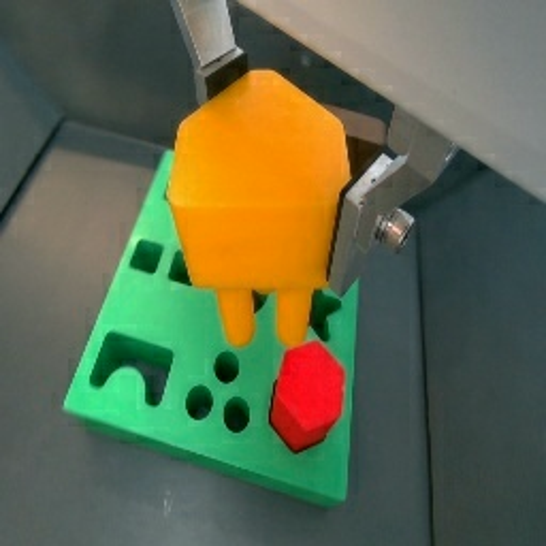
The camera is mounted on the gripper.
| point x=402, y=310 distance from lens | 383 millimeters |
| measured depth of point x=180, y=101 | 417 millimeters |
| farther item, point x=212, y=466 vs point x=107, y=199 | point x=107, y=199 |
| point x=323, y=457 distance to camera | 264 millimeters |
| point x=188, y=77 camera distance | 399 millimeters |
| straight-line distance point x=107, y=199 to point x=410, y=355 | 383 millimeters |
